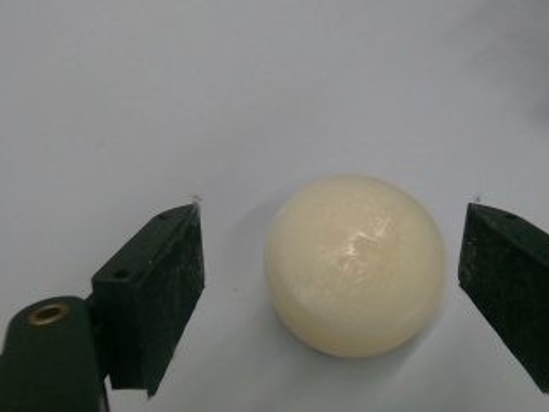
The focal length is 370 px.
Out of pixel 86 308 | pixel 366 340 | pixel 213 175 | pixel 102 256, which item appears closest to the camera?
pixel 86 308

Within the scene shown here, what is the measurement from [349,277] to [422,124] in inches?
4.70

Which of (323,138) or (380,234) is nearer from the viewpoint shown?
(380,234)

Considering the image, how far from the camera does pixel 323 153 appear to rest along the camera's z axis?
0.193 m

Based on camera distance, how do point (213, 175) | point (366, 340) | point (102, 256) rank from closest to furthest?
point (366, 340) → point (102, 256) → point (213, 175)

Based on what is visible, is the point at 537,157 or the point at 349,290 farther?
the point at 537,157

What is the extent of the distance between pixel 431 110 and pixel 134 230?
0.556 feet

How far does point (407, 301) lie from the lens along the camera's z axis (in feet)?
0.389

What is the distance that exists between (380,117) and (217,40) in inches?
4.75

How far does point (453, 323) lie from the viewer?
0.145 meters

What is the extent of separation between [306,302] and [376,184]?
0.174 feet

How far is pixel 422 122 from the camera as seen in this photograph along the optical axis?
0.663 feet

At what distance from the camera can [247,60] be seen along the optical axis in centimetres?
23.4

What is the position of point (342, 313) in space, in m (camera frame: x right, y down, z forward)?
(0.022, 0.034, 0.118)

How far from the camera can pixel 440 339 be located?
0.467 ft

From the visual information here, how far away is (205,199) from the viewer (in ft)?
0.594

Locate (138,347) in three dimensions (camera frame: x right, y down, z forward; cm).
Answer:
(-2.5, 2.6, 6.8)

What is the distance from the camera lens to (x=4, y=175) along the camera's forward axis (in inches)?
7.66

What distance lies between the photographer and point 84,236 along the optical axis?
6.86 inches

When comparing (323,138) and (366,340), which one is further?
(323,138)

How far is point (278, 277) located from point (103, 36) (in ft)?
0.717

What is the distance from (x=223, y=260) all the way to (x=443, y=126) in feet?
0.453

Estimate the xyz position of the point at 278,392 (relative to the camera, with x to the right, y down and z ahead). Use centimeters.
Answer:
(0.2, 6.8, 13.6)
